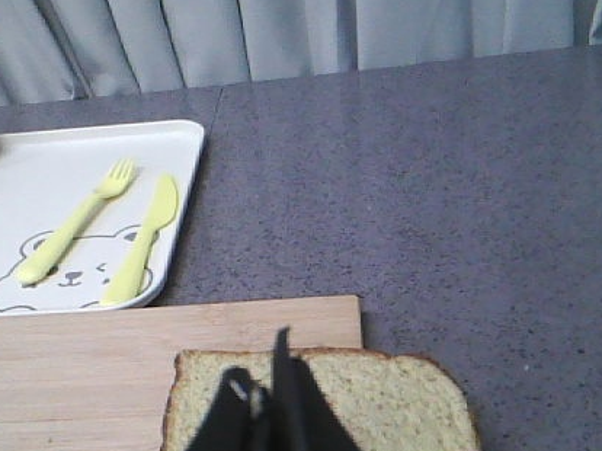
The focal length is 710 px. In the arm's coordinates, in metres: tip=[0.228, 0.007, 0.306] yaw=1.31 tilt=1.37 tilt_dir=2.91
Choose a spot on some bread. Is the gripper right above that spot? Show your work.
Bread: pixel (375, 418)
Going straight down, the gripper lands: below the image
Error right in the image ≈ 0.024 m
Error up in the image ≈ 0.145 m
Image right, in the arm's axes = (cos(yaw), sin(yaw)) = (cos(1.31), sin(1.31)) = (0.258, 0.966)
Image up, in the arm's axes = (-sin(yaw), cos(yaw)) = (-0.966, 0.258)
Move = error right * image right + error up * image up = 0.024 * (0.258, 0.966) + 0.145 * (-0.966, 0.258) = (-0.134, 0.061) m
Goal = tip + move = (0.228, 0.007) + (-0.134, 0.061) = (0.094, 0.068) m
Length of the move = sqrt((-0.134)^2 + 0.061^2) = 0.147 m
Lined up (within 0.02 m)? 0.147 >= 0.02, so no
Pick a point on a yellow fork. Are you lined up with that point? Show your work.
Yellow fork: pixel (61, 236)
Going straight down, the gripper lands: below the image
Error right in the image ≈ -0.176 m
Error up in the image ≈ 0.356 m
Image right, in the arm's axes = (cos(yaw), sin(yaw)) = (cos(1.31), sin(1.31)) = (0.258, 0.966)
Image up, in the arm's axes = (-sin(yaw), cos(yaw)) = (-0.966, 0.258)
Move = error right * image right + error up * image up = -0.176 * (0.258, 0.966) + 0.356 * (-0.966, 0.258) = (-0.389, -0.078) m
Goal = tip + move = (0.228, 0.007) + (-0.389, -0.078) = (-0.161, -0.071) m
Length of the move = sqrt((-0.389)^2 + (-0.078)^2) = 0.397 m
Lined up (within 0.02 m)? 0.397 >= 0.02, so no
